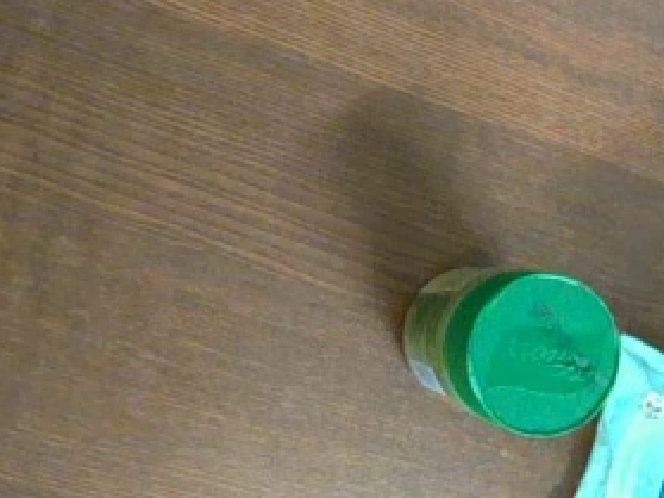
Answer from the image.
What's the depth to the point at x=70, y=308? Give it in centimeters. Its depth is about 35.2 cm.
Does the point at x=339, y=179 fall at a range of less than 80 cm from the camera? yes
How far from the point at x=101, y=3 is the point at x=315, y=198? Give it in centimeters. About 13.6 cm, straight-line.
